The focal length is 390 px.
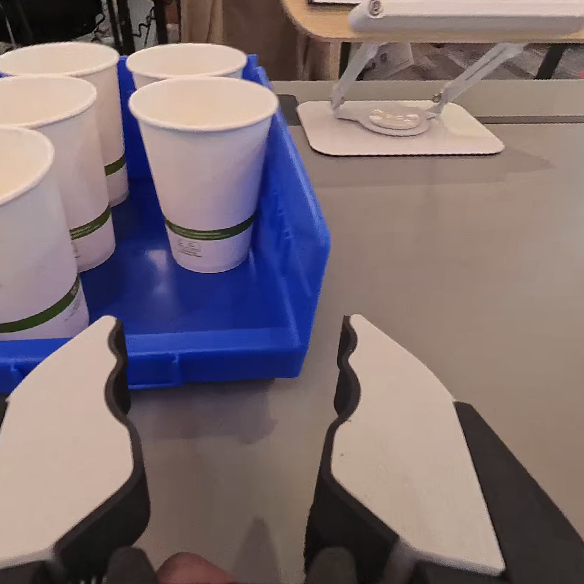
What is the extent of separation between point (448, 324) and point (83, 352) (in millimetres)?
251

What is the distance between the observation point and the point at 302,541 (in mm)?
168

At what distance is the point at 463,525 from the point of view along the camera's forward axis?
0.06 metres

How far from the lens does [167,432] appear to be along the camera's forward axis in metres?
0.20

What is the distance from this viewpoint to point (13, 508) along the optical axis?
0.06 meters

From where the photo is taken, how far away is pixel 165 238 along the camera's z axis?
328mm

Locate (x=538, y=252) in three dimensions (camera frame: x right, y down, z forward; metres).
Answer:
(0.199, -0.027, 0.368)

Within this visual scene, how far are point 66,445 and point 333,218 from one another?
335 mm

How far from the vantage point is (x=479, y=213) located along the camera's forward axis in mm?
409

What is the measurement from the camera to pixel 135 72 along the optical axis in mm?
292

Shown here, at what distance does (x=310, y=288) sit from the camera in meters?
0.18

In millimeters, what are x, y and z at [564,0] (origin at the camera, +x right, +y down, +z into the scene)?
(227, -245, 417)

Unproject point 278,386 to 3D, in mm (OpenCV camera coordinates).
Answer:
(-10, 58, 232)

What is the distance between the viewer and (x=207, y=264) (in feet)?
0.96
